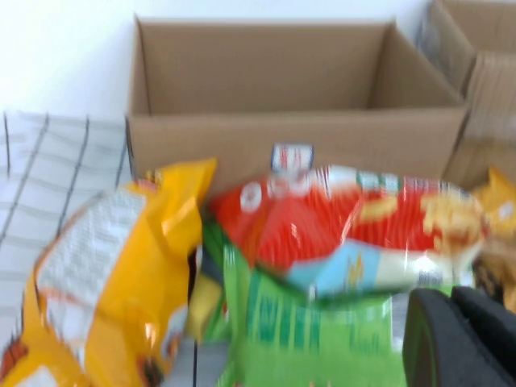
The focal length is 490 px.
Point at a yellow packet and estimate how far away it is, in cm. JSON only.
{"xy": [497, 197], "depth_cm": 51.0}
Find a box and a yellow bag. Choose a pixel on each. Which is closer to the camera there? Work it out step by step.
Box: pixel (224, 92), depth ≈ 62.3 cm
Yellow bag: pixel (105, 314), depth ≈ 32.8 cm
Depths: 32.8 < 62.3
Closer: yellow bag
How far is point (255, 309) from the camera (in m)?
0.344
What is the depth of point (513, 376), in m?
0.081
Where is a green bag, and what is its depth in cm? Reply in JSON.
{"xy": [291, 340], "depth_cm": 33.4}
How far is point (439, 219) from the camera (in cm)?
35.9
